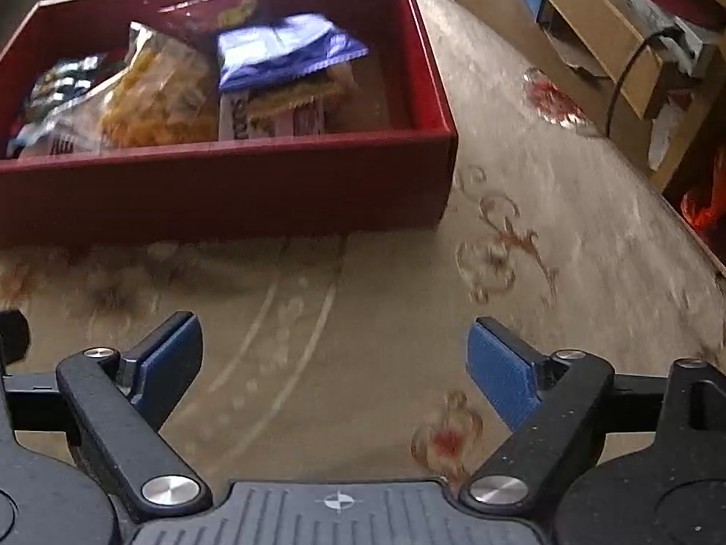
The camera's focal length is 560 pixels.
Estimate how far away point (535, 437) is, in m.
0.067
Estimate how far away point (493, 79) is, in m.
0.376
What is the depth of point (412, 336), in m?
0.259
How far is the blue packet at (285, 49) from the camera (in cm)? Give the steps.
Physical span ≈ 7.1 cm
Edge pixels: (219, 64), (350, 36)
Span in pixels = √((350 − 219)² + (64 − 36)²) = 134 px
Distance = focal length × physical span / span in pixels = 560 × 7.1 / 134 = 29.7 cm
